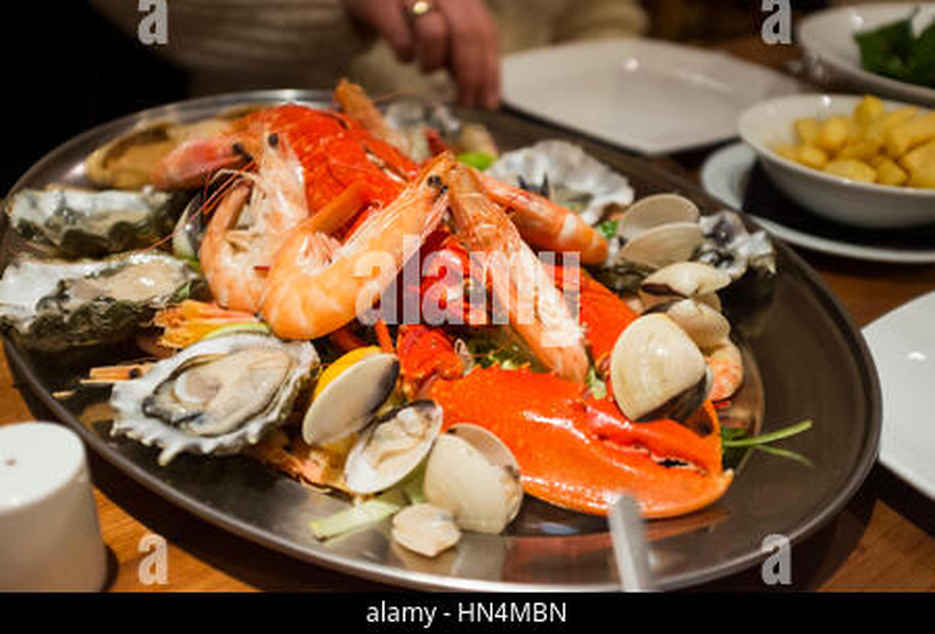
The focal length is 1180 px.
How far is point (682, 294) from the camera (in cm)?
52.3
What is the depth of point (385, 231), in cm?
52.8
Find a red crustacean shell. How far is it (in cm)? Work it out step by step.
Location: (586, 443)
Edge pixels: (431, 389), (724, 491)
Span in pixels = sqrt((724 - 431)**2 + (491 - 389)**2) = 310 px
Physical span ~ 12.2 cm
Depth = focal length * physical span / span in pixels = 1180 * 12.2 / 310 = 46.4 cm
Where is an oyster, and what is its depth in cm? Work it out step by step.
Location: (215, 395)
Edge pixels: (113, 427), (316, 360)
Span in pixels = sqrt((316 - 113)**2 + (427 - 360)**2) = 214 px
Physical span ~ 8.3 cm
Depth = focal length * physical span / span in pixels = 1180 * 8.3 / 214 = 45.8 cm
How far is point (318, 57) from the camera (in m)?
0.900
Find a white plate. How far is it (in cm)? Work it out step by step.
Location: (638, 92)
Edge pixels: (503, 84), (796, 90)
Span in pixels = sqrt((796 - 503)**2 + (90 - 84)**2) = 293 px
Physical span ~ 22.8 cm
Depth = focal length * physical span / span in pixels = 1180 * 22.8 / 293 = 91.8 cm
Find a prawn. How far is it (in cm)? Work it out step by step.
Location: (518, 279)
Edge pixels: (451, 171), (582, 381)
Span in pixels = sqrt((582 - 451)**2 + (381 - 171)**2) = 248 px
Physical span ~ 11.0 cm
Depth = focal length * physical span / span in pixels = 1180 * 11.0 / 248 = 52.3 cm
